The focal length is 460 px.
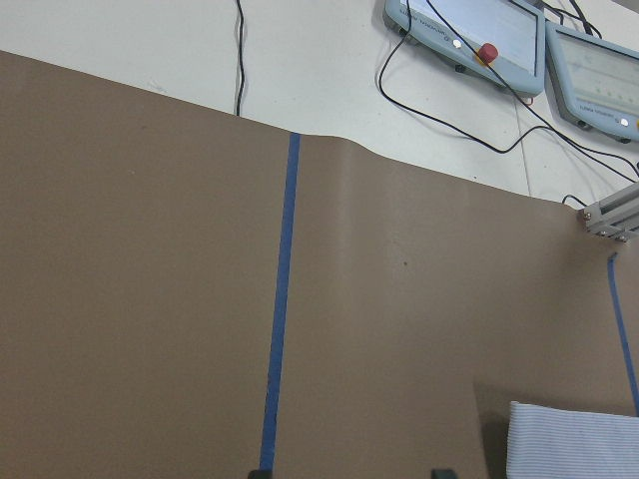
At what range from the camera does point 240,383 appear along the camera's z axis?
1.135 feet

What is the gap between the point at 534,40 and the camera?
0.813 metres

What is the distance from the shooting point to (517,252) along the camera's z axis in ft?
1.649

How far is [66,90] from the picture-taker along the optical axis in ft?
1.254

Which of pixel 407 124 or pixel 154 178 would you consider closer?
pixel 154 178

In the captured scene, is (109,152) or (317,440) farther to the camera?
(109,152)

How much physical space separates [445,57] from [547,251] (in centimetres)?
39.2

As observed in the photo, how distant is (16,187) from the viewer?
1.115 feet

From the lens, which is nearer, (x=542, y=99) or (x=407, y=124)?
(x=407, y=124)

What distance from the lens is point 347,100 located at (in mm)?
641

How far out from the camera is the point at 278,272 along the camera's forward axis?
1.283 feet

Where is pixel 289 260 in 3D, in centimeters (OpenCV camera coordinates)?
(-2.7, 1.6, 39.9)

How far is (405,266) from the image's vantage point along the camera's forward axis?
0.442 metres

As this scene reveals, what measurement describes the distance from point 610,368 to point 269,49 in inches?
22.02

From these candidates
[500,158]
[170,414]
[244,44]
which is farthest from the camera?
[500,158]

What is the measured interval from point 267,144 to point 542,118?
0.569 metres

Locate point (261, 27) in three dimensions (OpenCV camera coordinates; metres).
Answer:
(-0.080, -0.293, 0.632)

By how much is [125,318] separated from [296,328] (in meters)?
0.129

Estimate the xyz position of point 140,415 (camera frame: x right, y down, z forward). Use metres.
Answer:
(-0.122, 0.117, 0.314)

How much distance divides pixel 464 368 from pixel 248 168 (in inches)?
10.57

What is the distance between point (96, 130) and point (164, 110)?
0.196 feet

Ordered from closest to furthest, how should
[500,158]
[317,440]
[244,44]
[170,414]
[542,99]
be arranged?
[170,414], [317,440], [244,44], [500,158], [542,99]

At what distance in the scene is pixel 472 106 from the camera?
73.5 centimetres
